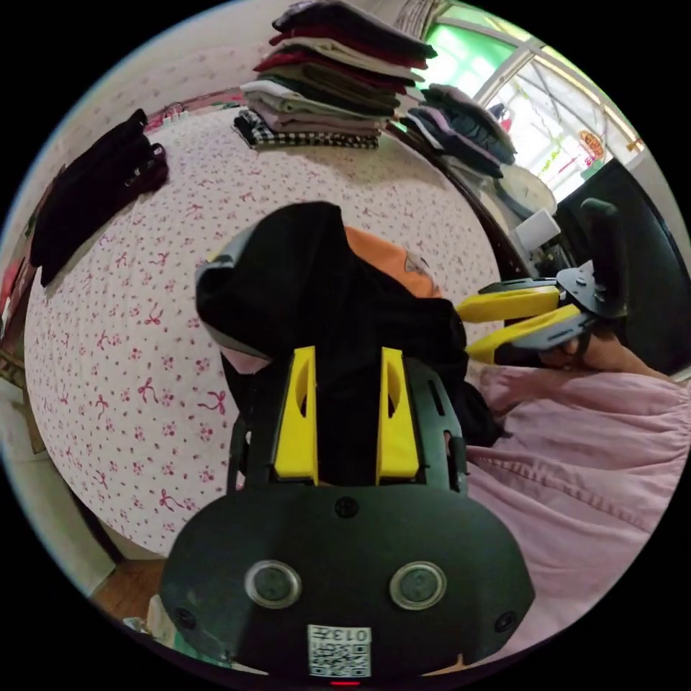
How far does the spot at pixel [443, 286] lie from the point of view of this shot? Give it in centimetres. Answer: 31.2
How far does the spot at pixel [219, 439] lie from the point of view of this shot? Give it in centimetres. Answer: 16.8
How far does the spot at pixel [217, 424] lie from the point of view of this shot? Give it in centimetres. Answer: 17.1
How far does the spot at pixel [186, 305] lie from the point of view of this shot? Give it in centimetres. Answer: 18.6
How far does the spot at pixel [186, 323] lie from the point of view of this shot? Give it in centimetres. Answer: 18.2
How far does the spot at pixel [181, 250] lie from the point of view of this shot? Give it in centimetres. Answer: 19.7
